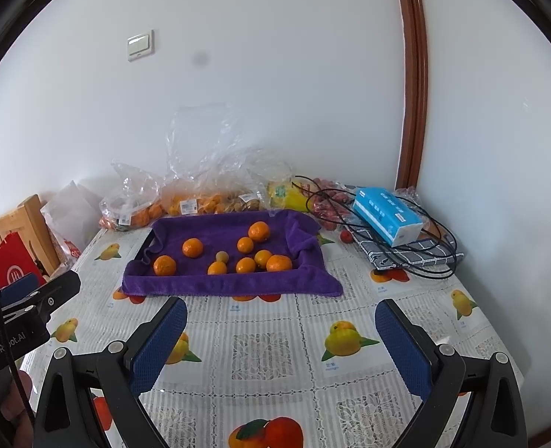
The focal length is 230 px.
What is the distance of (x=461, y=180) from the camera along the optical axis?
1.388ft

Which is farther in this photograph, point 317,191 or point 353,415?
point 317,191

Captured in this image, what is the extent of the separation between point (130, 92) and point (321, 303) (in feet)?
2.418

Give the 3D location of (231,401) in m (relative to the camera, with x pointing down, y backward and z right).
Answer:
(0.206, -0.203, -0.054)

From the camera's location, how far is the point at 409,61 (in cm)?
46.0

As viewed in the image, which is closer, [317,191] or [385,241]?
[385,241]

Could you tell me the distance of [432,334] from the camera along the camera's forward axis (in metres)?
0.254

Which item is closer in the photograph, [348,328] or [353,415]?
[353,415]

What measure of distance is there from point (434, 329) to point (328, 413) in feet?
0.680

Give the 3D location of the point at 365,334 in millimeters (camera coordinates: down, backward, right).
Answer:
(156, -279, 128)

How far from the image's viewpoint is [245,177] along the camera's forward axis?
0.476 m

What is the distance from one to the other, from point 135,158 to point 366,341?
754 millimetres

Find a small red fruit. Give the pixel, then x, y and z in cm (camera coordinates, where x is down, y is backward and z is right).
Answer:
(346, 236), at (2.5, -46.2, 14.8)

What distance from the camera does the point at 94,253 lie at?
446 mm

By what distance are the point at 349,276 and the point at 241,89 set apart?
53.1 centimetres

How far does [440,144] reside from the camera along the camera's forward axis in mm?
483

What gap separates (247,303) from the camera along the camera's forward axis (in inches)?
13.53

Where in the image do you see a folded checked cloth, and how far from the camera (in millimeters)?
(411, 255), 396 millimeters

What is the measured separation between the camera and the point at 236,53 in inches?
18.89
